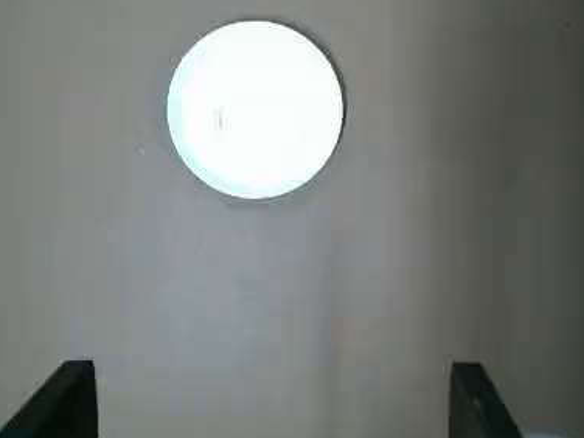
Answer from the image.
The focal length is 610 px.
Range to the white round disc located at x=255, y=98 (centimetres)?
Approx. 64.6 cm.
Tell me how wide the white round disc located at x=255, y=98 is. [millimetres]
Approx. 185 mm.
